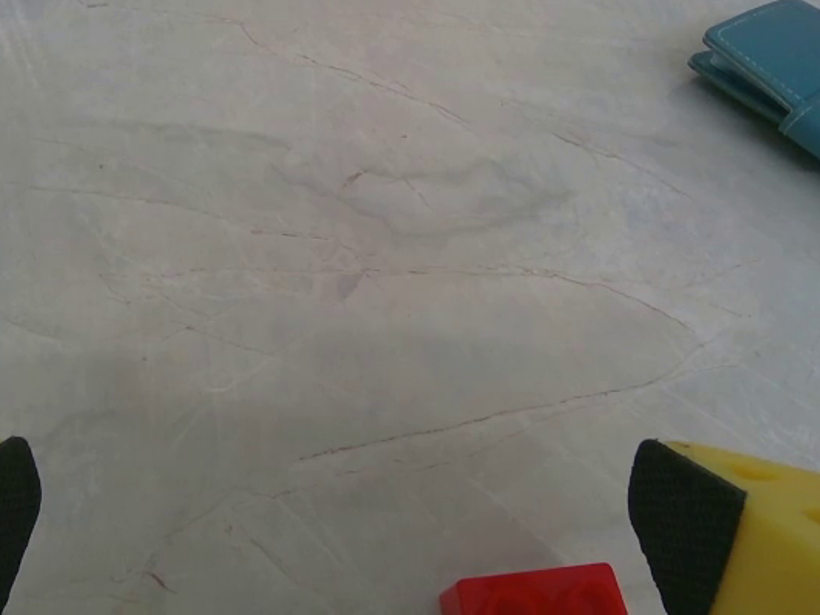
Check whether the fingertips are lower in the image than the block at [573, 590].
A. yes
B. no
B
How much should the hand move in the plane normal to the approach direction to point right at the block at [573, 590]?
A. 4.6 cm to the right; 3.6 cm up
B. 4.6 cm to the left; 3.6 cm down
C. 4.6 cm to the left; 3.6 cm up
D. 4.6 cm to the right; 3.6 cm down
D
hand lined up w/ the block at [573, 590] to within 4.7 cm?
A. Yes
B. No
B
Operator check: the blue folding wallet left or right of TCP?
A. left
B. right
B
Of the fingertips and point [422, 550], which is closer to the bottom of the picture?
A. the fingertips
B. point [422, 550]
B
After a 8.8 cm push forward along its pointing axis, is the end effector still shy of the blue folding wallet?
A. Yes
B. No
A
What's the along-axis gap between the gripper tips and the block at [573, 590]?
0.6 cm
